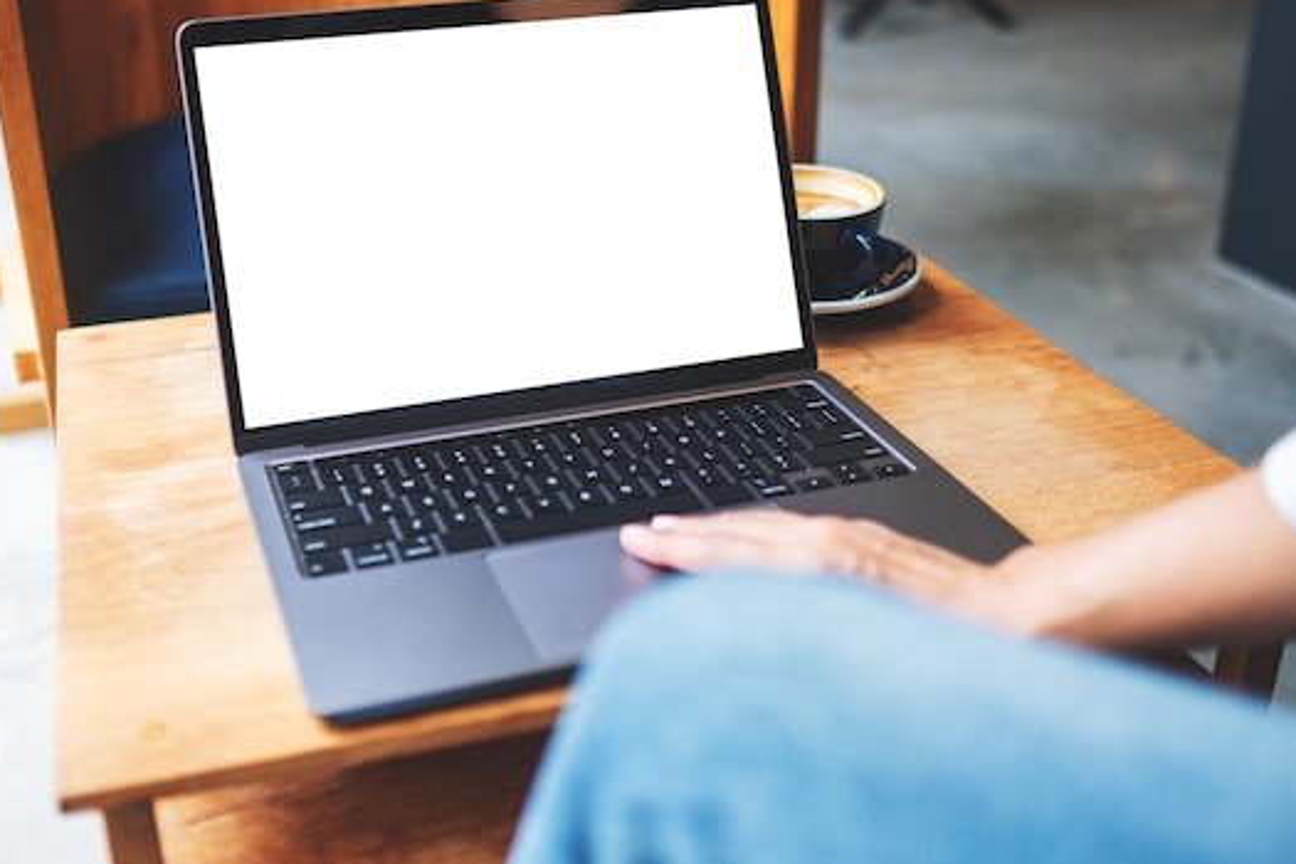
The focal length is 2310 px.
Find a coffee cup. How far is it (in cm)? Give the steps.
Location: (840, 228)
Edges: (828, 166), (850, 297)
Size in the image = √((850 − 828)² + (297 − 166)²) = 133 px
True size ≈ 7.0 cm
Distance = focal length × true size ÷ size in the image = 2310 × 7.0 ÷ 133 = 121.6 cm
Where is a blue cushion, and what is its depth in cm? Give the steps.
Location: (129, 228)
Edges: (129, 319), (134, 129)
Size in the image = √((134 − 129)² + (319 − 129)²) = 190 px
True size ≈ 12.7 cm
Distance = focal length × true size ÷ size in the image = 2310 × 12.7 ÷ 190 = 154.4 cm
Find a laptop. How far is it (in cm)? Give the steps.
Location: (512, 324)
Edges: (415, 6), (608, 613)
Size in the image = √((608 − 415)² + (613 − 6)²) = 637 px
True size ≈ 30.3 cm
Distance = focal length × true size ÷ size in the image = 2310 × 30.3 ÷ 637 = 109.9 cm
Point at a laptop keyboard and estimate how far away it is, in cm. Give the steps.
Location: (569, 475)
Edges: (287, 514), (870, 435)
Size in the image = √((870 − 287)² + (514 − 435)²) = 588 px
True size ≈ 26.5 cm
Distance = focal length × true size ÷ size in the image = 2310 × 26.5 ÷ 588 = 104.1 cm
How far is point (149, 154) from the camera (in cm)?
166.3
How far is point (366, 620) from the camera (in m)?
0.948
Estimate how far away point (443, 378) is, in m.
1.097
